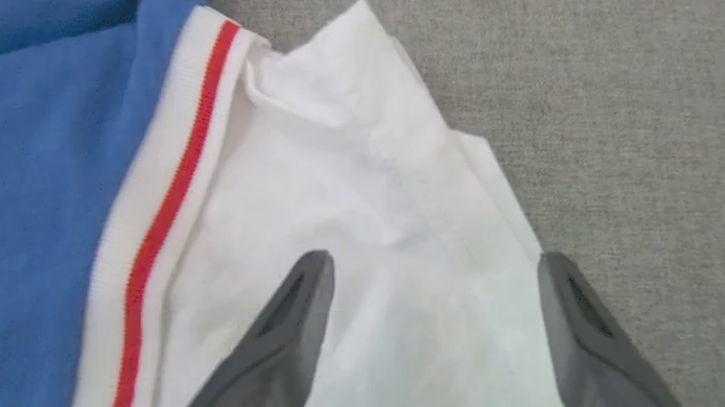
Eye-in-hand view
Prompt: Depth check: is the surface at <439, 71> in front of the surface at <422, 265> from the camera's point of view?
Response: No.

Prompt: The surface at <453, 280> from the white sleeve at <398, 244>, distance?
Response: The straight-line distance between the surface at <453, 280> and the white sleeve at <398, 244> is 0.7 inches.

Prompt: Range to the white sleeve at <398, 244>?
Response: The z-distance from the camera to the white sleeve at <398, 244> is 5.3 inches.

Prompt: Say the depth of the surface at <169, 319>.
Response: The surface at <169, 319> is at a depth of 5.4 inches.

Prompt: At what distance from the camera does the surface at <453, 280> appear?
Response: The surface at <453, 280> has a depth from the camera of 5.2 inches.

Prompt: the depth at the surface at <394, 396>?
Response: The distance from the camera to the surface at <394, 396> is 5.0 inches.

